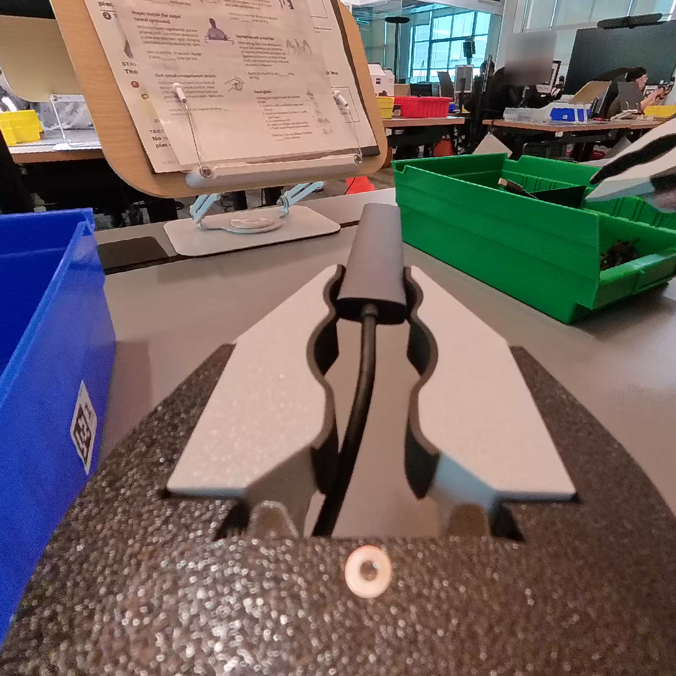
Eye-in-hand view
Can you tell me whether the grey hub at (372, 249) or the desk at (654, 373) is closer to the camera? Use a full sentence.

Comparing the grey hub at (372, 249) and the desk at (654, 373), the smaller distance from the camera belongs to the grey hub.

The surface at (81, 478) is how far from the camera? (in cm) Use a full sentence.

The estimated depth of the surface at (81, 478) from the camera is 19.3 centimetres.

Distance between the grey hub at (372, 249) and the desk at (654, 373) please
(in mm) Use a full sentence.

Between the grey hub at (372, 249) and the desk at (654, 373), the distance is 263 millimetres.

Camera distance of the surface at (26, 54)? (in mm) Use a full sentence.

In camera coordinates, the surface at (26, 54) has a depth of 1209 millimetres.

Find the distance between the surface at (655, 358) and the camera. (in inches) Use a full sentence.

In camera coordinates, the surface at (655, 358) has a depth of 11.0 inches.

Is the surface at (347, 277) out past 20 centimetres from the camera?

Nope.

